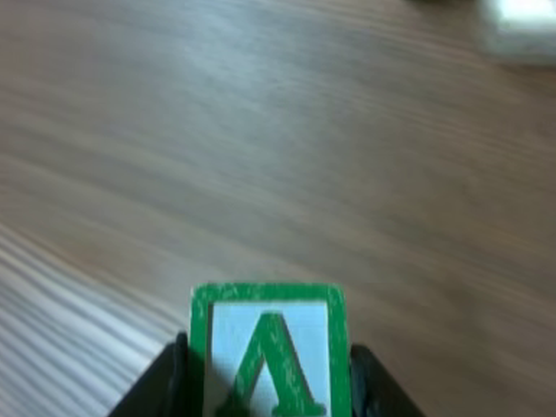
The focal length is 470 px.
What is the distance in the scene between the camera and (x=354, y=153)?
158mm

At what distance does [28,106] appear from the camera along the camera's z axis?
0.666 feet

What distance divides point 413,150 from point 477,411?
0.279 feet

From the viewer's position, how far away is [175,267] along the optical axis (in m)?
0.182

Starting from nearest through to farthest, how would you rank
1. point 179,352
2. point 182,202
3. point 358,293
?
1. point 179,352
2. point 358,293
3. point 182,202

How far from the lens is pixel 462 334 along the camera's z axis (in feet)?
0.490

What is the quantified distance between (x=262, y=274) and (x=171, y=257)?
38 mm

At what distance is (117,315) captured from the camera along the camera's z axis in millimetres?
192

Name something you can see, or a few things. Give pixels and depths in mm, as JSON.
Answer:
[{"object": "table", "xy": [104, 153], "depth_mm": 191}, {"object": "cube", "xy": [266, 367], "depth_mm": 83}]

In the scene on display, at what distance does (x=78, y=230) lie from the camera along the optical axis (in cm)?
19.7

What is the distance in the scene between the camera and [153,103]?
0.598 ft

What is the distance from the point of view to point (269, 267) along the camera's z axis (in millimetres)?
170

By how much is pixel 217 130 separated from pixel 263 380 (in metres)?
0.110

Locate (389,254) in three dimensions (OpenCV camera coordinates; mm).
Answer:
(37, 15, 155)

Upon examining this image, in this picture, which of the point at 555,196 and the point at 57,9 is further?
the point at 57,9

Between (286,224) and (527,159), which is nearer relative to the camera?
(527,159)

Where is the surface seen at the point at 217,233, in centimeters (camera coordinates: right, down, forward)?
(-2.3, 0.9, 17.6)

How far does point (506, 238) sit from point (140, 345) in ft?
0.461
